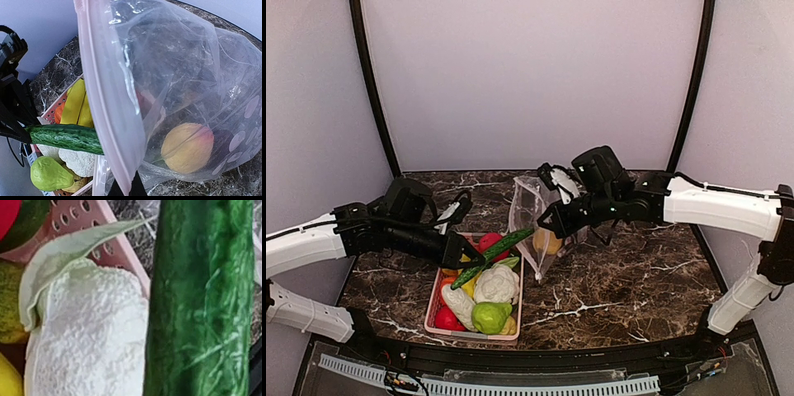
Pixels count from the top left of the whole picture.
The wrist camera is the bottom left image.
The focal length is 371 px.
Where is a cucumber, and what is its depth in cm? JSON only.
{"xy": [199, 289], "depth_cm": 9.0}
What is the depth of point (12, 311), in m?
0.18
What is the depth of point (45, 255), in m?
0.17
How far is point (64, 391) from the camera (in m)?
0.14
